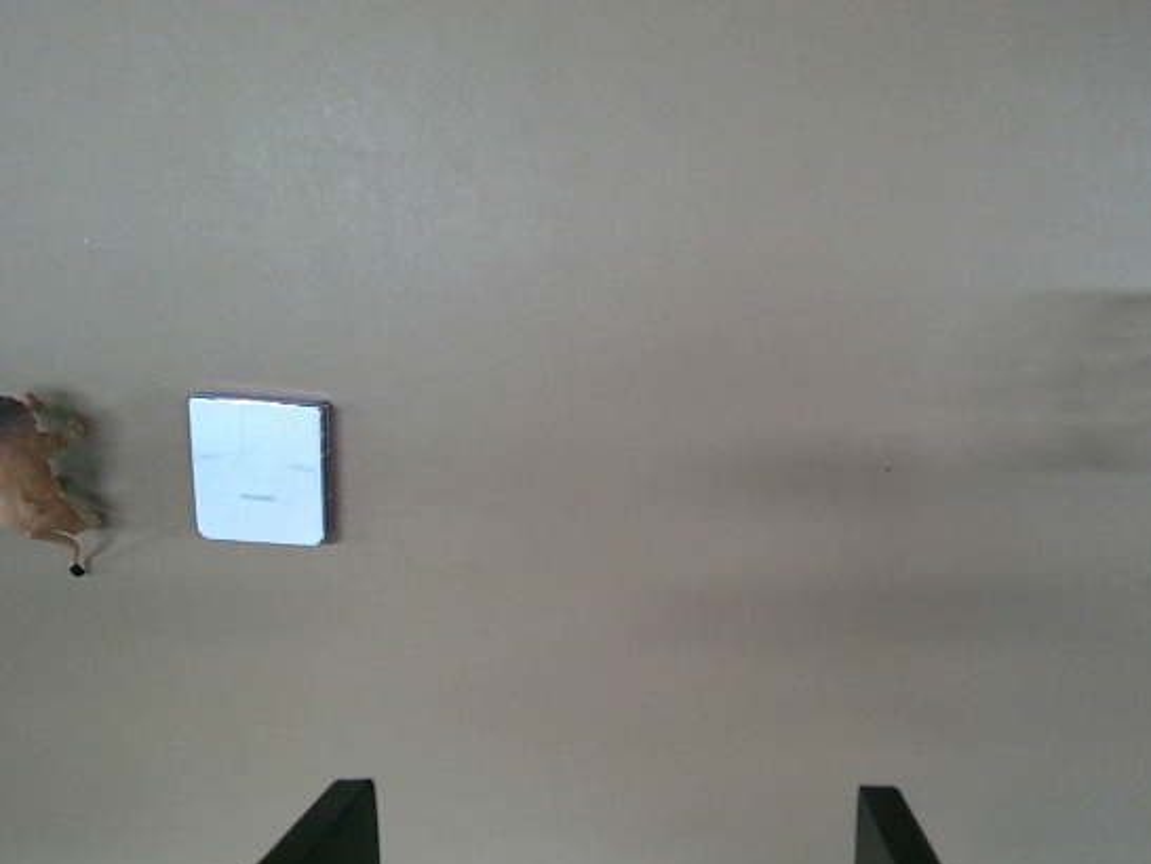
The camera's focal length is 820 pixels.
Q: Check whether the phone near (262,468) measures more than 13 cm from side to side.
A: no
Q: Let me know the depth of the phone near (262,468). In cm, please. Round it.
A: 47 cm
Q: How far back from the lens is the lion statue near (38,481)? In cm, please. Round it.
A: 46 cm
